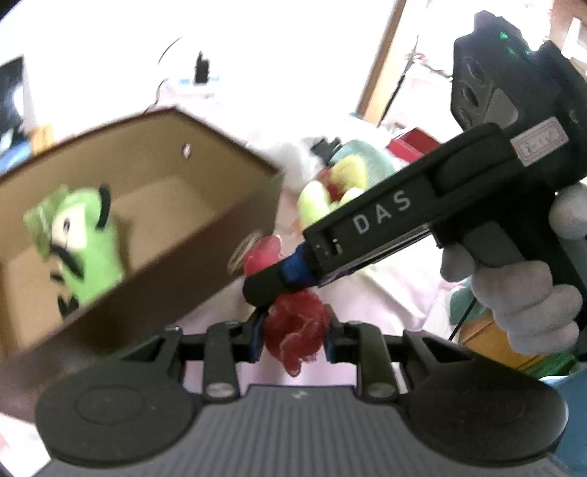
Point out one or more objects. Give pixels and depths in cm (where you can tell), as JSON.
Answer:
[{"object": "red mesh pouf", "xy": [295, 327]}, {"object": "brown cardboard box", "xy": [206, 264]}, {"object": "green plush toy", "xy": [81, 235], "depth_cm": 17.3}, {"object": "yellow-green mesh pouf", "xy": [316, 206]}]

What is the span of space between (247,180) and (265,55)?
73.8 centimetres

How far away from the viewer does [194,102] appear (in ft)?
1.823

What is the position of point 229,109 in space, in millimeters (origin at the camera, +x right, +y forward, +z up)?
(-169, 560, 311)

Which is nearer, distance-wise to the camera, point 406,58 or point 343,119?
point 343,119

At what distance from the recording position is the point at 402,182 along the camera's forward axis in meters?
0.082

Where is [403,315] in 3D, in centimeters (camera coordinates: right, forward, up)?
(11.4, 29.1, -8.1)

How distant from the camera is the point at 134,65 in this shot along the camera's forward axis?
0.459m

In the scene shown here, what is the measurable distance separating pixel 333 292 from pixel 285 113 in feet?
1.613

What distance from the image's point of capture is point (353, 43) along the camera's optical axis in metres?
1.020

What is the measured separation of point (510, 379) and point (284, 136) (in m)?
0.531

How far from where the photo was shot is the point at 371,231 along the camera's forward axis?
3.56 inches

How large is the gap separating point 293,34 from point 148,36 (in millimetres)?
533

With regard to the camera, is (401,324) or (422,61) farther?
(422,61)

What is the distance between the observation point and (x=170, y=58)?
52.2 cm

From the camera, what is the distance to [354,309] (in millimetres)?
283

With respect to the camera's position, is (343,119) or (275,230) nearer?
(275,230)

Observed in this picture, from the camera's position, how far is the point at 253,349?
10.2 cm
